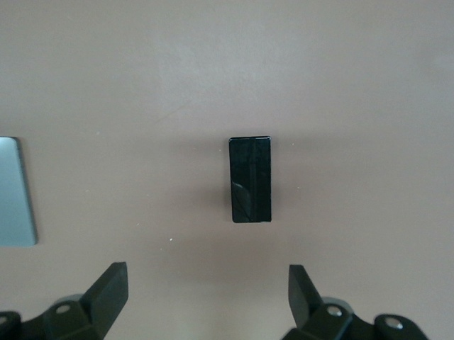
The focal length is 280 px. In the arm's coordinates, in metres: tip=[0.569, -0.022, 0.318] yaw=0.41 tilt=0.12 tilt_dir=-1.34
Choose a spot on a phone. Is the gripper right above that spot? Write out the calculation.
Phone: pixel (250, 180)
Spot straight below the gripper: (224, 161)
Error right in the image ~ 0.045 m
Error up in the image ~ -0.032 m
Image right, in the arm's axes = (cos(yaw), sin(yaw)) = (cos(0.41), sin(0.41)) = (0.917, 0.399)
Image up, in the arm's axes = (-sin(yaw), cos(yaw)) = (-0.399, 0.917)
Move = error right * image right + error up * image up = 0.045 * (0.917, 0.399) + (-0.032) * (-0.399, 0.917) = (0.054, -0.011) m
New position = tip + move = (0.569, -0.022) + (0.054, -0.011) = (0.623, -0.033) m
Length of the move = sqrt(0.054**2 + (-0.011)**2) = 0.055 m
Lined up (within 0.02 m)? 0.055 >= 0.02, so no
